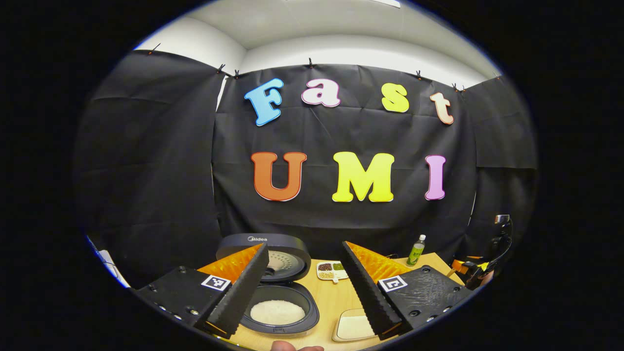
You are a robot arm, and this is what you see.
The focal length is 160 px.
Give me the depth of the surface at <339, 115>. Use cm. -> Maybe 78.3 centimetres.
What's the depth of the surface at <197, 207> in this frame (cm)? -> I'd estimate 69.2 centimetres.
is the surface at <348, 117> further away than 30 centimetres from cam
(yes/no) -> yes
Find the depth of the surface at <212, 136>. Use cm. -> 79.5 centimetres, roughly.
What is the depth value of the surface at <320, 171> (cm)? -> Roughly 79.9 centimetres from the viewpoint.
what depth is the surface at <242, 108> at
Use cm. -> Maybe 84.6 centimetres.
